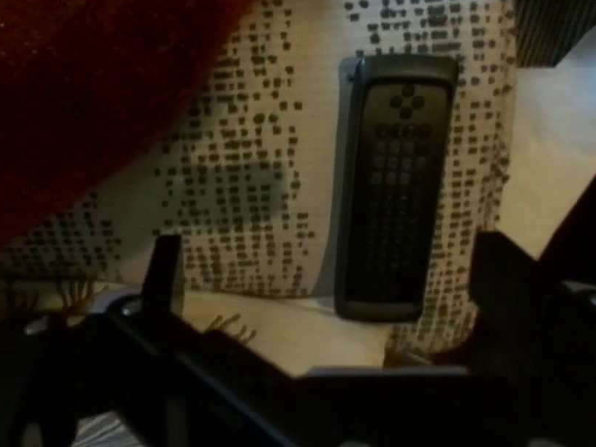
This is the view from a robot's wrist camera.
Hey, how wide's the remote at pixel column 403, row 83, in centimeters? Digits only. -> 5.4
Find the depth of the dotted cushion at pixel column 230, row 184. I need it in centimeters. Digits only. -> 31.8
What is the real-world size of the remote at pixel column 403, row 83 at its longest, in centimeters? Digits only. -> 15.9
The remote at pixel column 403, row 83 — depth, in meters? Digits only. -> 0.284
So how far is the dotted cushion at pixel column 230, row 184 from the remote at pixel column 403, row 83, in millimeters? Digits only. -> 111
